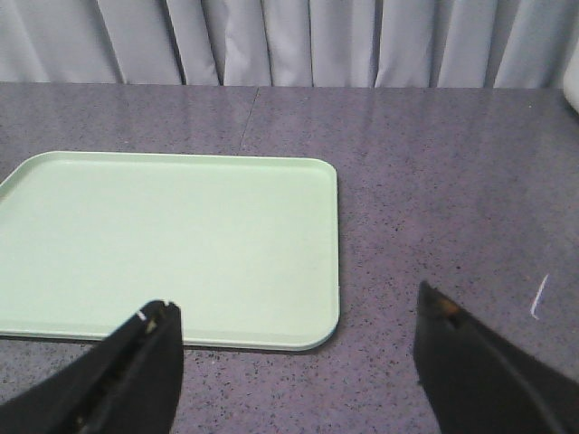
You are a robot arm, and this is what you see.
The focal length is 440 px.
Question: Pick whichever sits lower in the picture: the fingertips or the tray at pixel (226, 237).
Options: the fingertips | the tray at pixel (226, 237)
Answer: the fingertips

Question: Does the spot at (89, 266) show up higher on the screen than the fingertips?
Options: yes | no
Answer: yes

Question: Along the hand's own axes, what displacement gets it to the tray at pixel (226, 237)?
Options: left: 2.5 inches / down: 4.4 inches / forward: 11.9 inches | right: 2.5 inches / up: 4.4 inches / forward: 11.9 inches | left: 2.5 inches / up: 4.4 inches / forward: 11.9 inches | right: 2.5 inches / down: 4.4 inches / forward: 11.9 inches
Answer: left: 2.5 inches / down: 4.4 inches / forward: 11.9 inches

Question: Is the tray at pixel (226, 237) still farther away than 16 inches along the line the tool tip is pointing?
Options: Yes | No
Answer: No

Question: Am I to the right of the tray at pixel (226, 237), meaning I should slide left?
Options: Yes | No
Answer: Yes

